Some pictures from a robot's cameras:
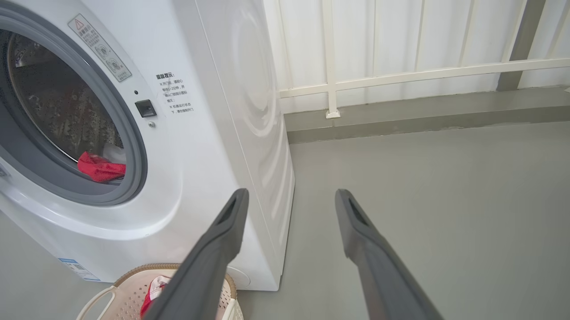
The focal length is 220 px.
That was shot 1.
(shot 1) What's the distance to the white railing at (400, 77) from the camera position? 42.0in.
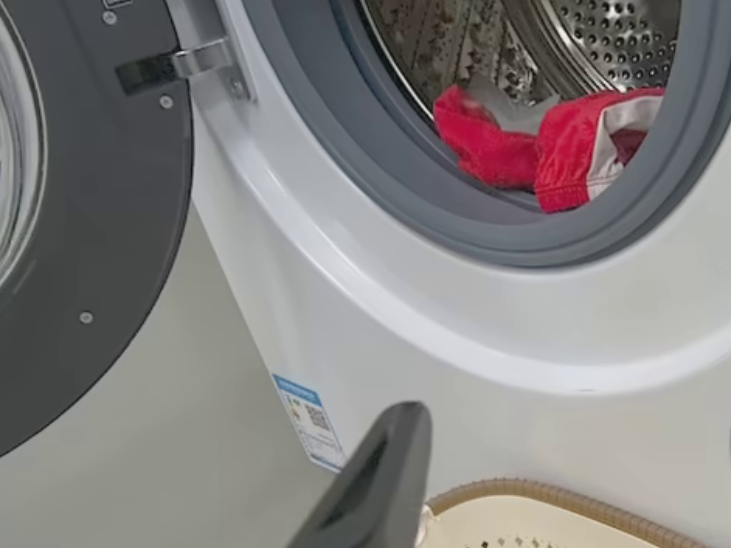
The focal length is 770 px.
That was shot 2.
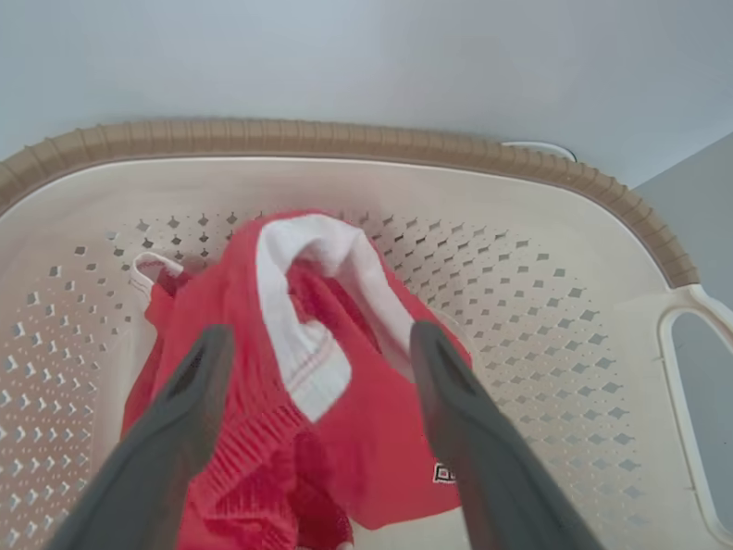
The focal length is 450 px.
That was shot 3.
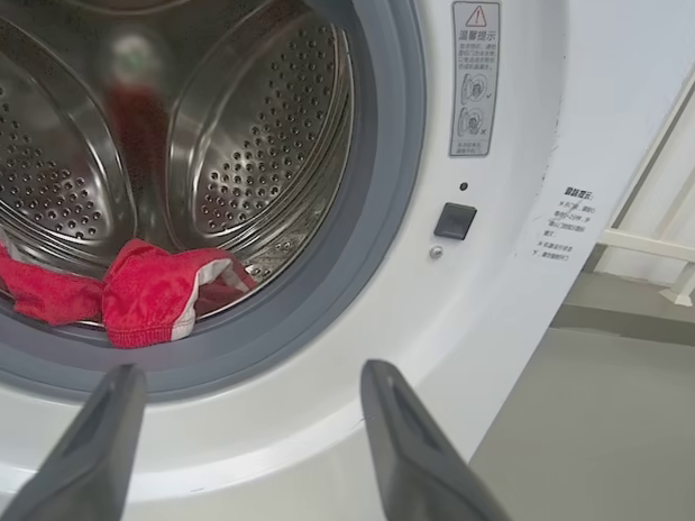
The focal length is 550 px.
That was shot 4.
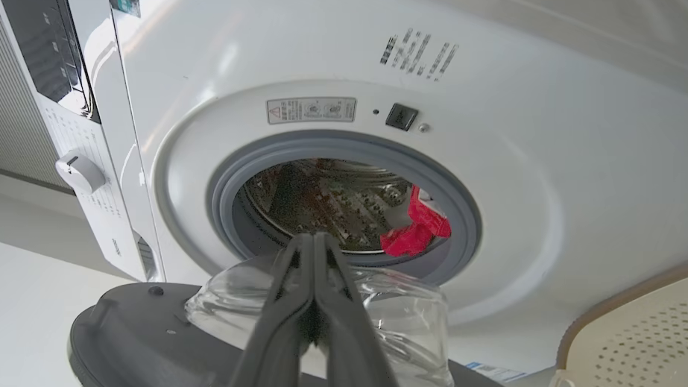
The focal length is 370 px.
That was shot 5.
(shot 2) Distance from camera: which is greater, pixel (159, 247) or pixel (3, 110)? Pixel (159, 247).
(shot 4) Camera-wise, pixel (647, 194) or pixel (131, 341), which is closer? Pixel (131, 341).
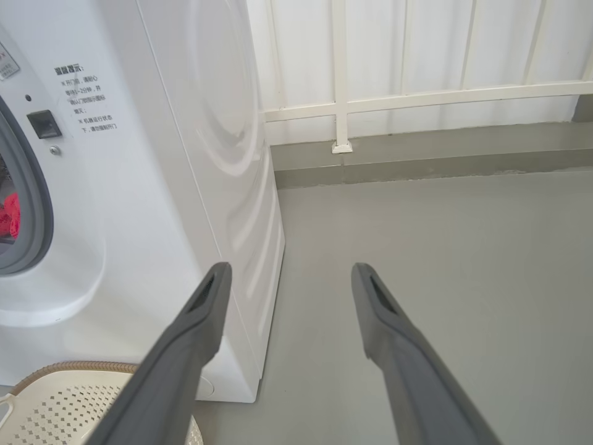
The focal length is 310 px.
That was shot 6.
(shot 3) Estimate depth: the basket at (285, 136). 7.2in.
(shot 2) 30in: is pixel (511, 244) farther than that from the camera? No.
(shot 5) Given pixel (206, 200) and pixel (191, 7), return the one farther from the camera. Pixel (206, 200).
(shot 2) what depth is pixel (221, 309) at 48.2in.
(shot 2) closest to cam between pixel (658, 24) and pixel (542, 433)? Pixel (542, 433).
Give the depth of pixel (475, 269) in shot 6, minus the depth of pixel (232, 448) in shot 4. 12.3in.
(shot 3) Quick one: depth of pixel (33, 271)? 7.2in.
